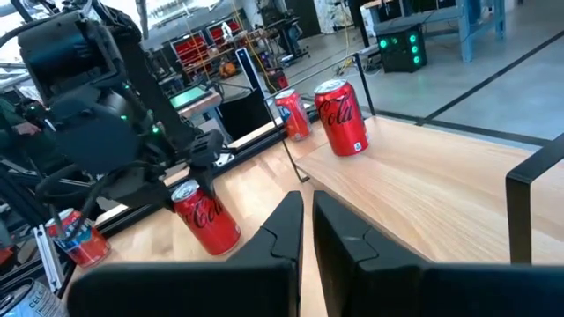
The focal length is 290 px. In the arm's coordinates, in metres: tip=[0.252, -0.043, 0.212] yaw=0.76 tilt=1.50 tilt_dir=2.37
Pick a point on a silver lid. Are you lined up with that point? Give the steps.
Silver lid: at (331, 84)
Going straight down, the gripper lands: below the picture
Gap right in the picture ~ 0.053 m
Gap up in the picture ~ 0.375 m
Picture right, in the arm's axes = (cos(yaw), sin(yaw)) = (cos(0.76), sin(0.76)) = (0.725, 0.689)
Picture up, in the arm's axes = (-sin(yaw), cos(yaw)) = (-0.689, 0.725)
Move = gap right * picture right + gap up * picture up = 0.053 * (0.725, 0.689) + 0.375 * (-0.689, 0.725) = (-0.220, 0.308) m
New position = tip + move = (0.252, -0.043) + (-0.220, 0.308) = (0.032, 0.265) m
Distance to move = sqrt((-0.220)**2 + 0.308**2) = 0.379 m
Lined up (within 0.02 m)? 0.379 >= 0.02, so no
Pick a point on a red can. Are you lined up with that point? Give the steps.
Red can: at (337, 106)
Going straight down, the gripper lands: below the picture
Gap right in the picture ~ 0.048 m
Gap up in the picture ~ 0.350 m
Picture right, in the arm's axes = (cos(yaw), sin(yaw)) = (cos(0.76), sin(0.76)) = (0.725, 0.689)
Picture up, in the arm's axes = (-sin(yaw), cos(yaw)) = (-0.689, 0.725)
Move = gap right * picture right + gap up * picture up = 0.048 * (0.725, 0.689) + 0.350 * (-0.689, 0.725) = (-0.206, 0.287) m
New position = tip + move = (0.252, -0.043) + (-0.206, 0.287) = (0.046, 0.244) m
Distance to move = sqrt((-0.206)**2 + 0.287**2) = 0.353 m
Lined up (within 0.02 m)? 0.353 >= 0.02, so no
